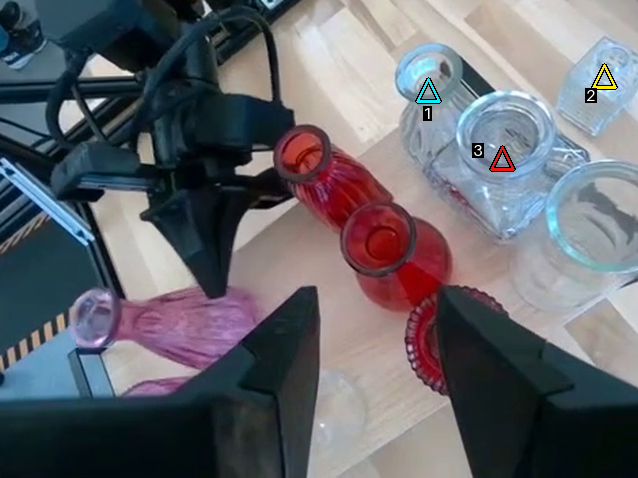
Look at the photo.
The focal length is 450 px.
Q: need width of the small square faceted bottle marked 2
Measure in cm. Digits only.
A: 6.2
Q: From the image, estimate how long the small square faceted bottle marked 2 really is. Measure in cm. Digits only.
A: 8.7
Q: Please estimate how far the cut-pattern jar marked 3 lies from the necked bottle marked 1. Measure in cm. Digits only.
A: 6.0
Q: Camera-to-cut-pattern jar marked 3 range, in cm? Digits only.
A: 21.9
